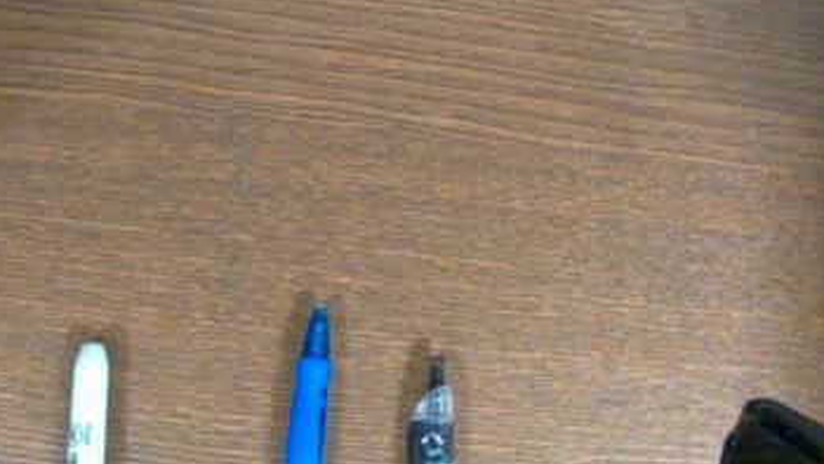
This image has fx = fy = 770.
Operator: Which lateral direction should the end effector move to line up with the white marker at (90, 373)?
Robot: Left.
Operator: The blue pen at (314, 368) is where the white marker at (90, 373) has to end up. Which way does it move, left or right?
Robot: Right.
